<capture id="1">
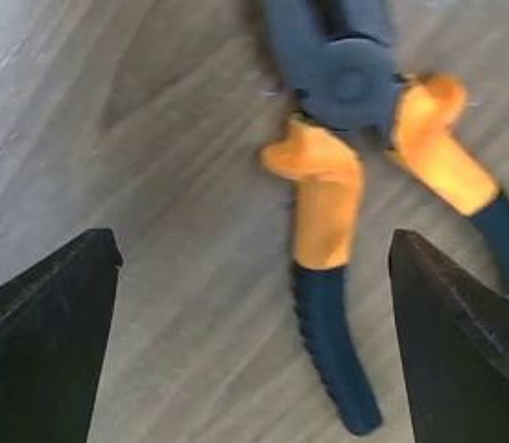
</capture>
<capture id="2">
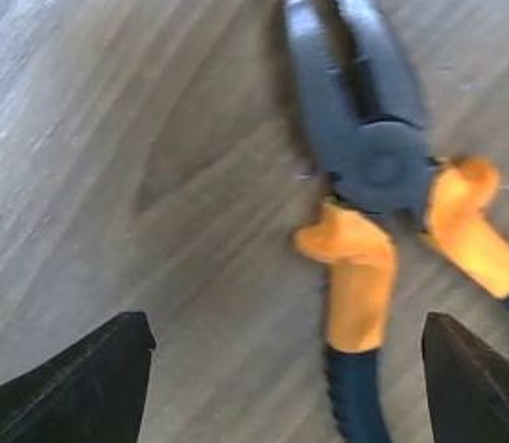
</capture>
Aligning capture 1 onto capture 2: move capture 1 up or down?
down
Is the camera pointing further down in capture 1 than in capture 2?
yes
